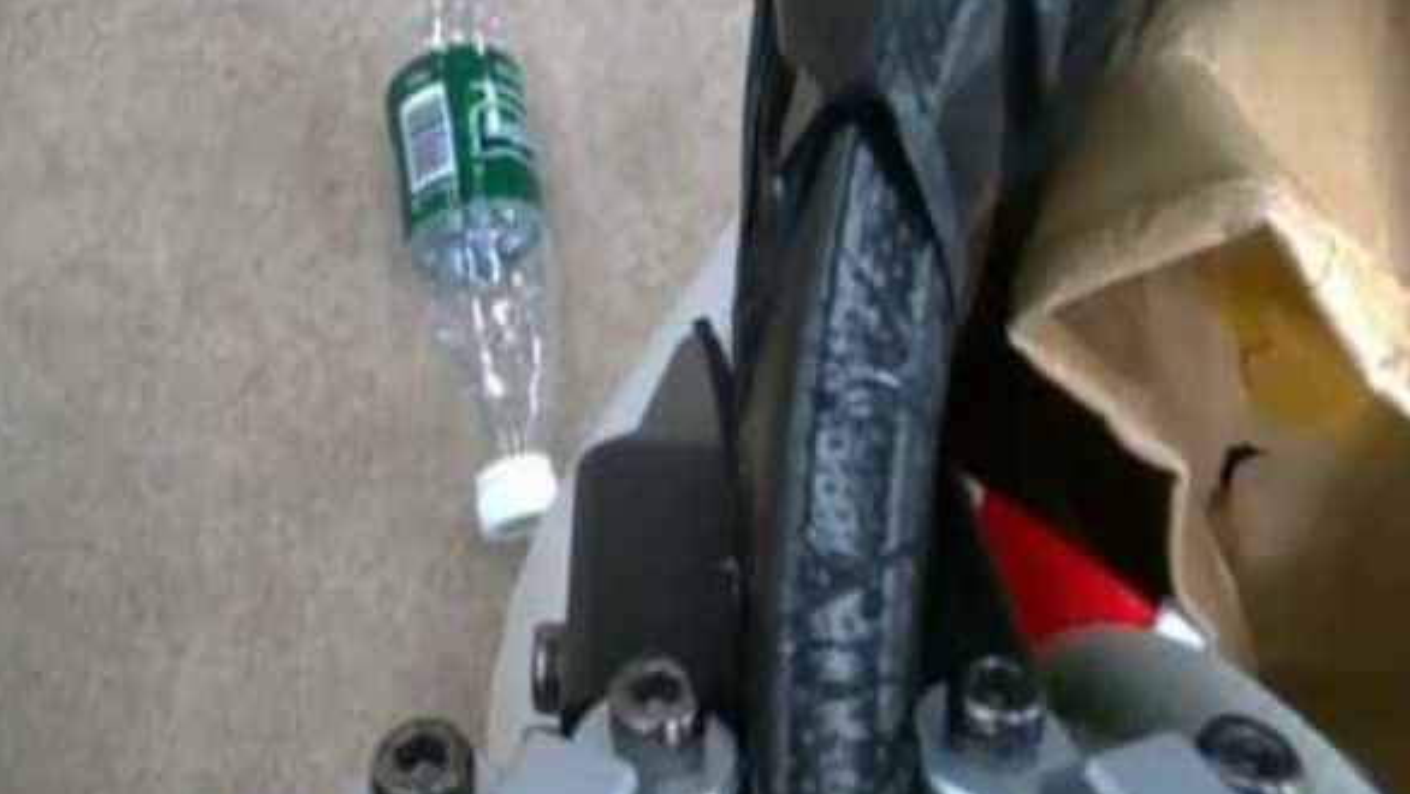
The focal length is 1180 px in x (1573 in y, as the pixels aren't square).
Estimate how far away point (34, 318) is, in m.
0.437
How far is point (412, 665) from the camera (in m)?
0.459
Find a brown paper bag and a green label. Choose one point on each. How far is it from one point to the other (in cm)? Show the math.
Brown paper bag: pixel (1384, 261), depth ~ 12.5 cm
Green label: pixel (453, 104), depth ~ 47.9 cm
Gap across the image ~ 17.7 cm
Depth gap = 47.9 - 12.5 = 35.4 cm
Straight-line distance = sqrt(gap across the image**2 + depth gap**2) = sqrt(17.7**2 + 35.4**2) = 39.6 cm
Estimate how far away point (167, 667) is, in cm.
42.0
